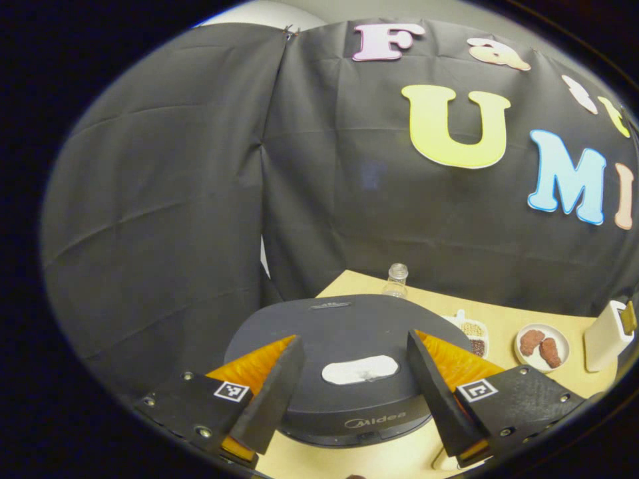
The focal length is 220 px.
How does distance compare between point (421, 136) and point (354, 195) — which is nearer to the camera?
point (421, 136)

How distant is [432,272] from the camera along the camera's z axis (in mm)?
642

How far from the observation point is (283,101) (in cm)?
69.4

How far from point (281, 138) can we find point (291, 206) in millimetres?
316

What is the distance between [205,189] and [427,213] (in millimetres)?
753

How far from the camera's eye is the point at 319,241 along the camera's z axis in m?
0.819

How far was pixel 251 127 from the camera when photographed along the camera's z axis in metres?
0.702

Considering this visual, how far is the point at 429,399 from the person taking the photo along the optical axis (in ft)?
0.223

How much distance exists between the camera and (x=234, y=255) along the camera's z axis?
2.578 ft

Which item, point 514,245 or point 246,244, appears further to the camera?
point 246,244

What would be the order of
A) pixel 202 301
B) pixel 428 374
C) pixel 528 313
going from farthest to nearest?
pixel 202 301 → pixel 528 313 → pixel 428 374

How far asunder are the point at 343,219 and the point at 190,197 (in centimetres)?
55.9

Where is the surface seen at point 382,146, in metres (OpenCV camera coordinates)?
(0.189, -0.342, 0.600)

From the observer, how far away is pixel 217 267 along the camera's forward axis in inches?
29.26

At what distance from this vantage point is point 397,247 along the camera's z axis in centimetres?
68.4

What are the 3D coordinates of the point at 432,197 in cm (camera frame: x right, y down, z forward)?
(33.9, -15.1, 57.1)

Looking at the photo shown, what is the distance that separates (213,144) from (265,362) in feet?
2.575
